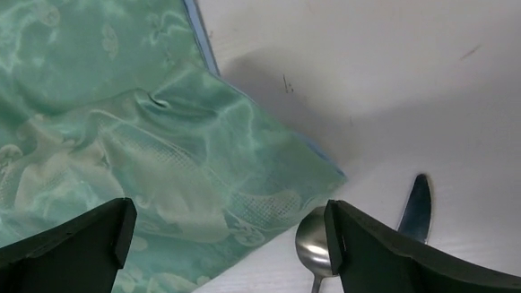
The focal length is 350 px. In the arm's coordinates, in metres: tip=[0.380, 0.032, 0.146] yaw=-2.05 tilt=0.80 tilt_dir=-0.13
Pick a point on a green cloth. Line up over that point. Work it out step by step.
Green cloth: at (105, 35)
Spot straight below the gripper: (275, 176)
Error right in the picture ≈ -0.160 m
Error up in the picture ≈ 0.107 m
Picture right, in the arm's axes = (cos(yaw), sin(yaw)) = (cos(-2.05), sin(-2.05)) = (-0.461, -0.887)
Picture up, in the arm's axes = (-sin(yaw), cos(yaw)) = (0.887, -0.461)
Move = error right · picture right + error up · picture up = -0.160 · (-0.461, -0.887) + 0.107 · (0.887, -0.461) = (0.169, 0.093) m
Target = tip + move = (0.380, 0.032) + (0.169, 0.093) = (0.549, 0.125) m
Length of the move = √(0.169² + 0.093²) = 0.193 m
Lined up already (within 0.02 m)? 0.193 ≥ 0.02, so no
